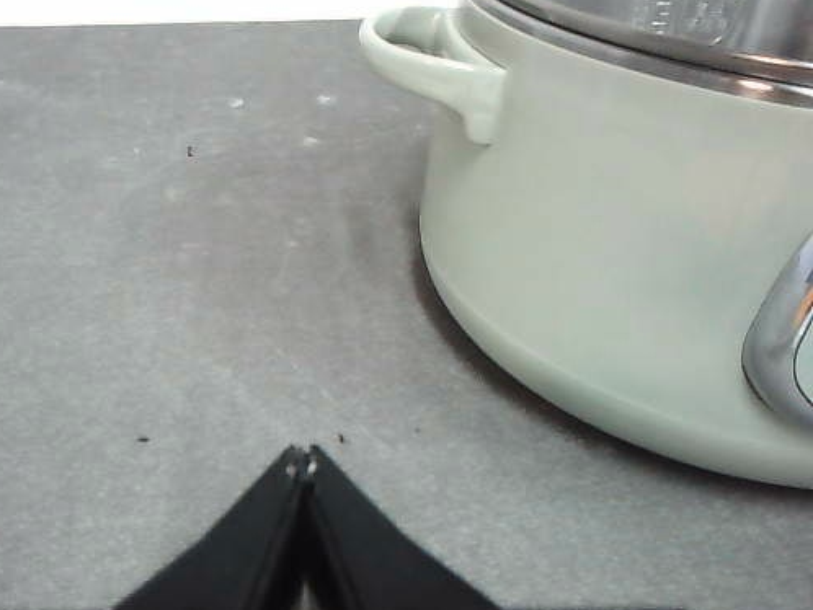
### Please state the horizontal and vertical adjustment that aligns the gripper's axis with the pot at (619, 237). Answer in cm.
8.9cm right and 2.0cm up

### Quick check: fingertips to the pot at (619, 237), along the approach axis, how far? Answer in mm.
approximately 90mm

